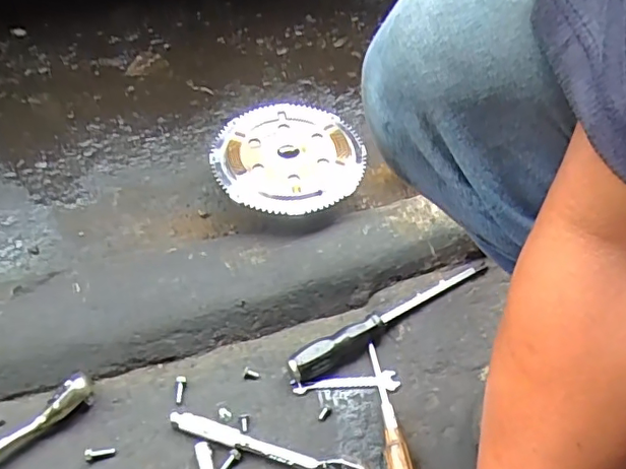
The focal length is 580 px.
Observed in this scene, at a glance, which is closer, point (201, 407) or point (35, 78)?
point (201, 407)

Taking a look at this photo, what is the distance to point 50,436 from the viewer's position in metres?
0.561

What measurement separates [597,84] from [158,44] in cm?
85.1

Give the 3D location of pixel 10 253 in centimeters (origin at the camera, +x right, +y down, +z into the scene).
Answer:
(-36.0, 2.2, 69.2)

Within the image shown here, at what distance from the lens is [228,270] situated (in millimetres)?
646

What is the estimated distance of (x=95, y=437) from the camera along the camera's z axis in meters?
0.563

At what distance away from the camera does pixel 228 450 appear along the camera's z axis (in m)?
0.551

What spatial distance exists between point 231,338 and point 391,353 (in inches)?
6.87

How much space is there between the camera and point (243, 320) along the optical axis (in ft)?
2.055

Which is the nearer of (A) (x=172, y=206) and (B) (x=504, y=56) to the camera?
(B) (x=504, y=56)

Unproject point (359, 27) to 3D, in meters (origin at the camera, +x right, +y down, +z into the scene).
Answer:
(0.081, -0.364, 1.023)

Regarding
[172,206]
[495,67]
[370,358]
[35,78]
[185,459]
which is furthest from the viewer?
[35,78]

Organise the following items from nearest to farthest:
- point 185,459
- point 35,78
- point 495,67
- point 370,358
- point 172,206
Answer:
point 495,67 < point 185,459 < point 370,358 < point 172,206 < point 35,78

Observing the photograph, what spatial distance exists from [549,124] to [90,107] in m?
0.748

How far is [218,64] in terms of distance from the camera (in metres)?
0.908

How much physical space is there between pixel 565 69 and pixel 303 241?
443 mm

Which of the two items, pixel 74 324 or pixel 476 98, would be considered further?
pixel 74 324

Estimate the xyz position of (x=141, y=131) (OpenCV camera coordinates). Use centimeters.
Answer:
(-24.3, -14.7, 82.6)

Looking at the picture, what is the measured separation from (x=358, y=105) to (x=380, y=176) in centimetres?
16.8

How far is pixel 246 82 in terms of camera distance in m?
0.894

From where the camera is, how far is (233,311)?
624 mm

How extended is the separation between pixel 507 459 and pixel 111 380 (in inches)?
16.73

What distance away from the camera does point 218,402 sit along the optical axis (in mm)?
587
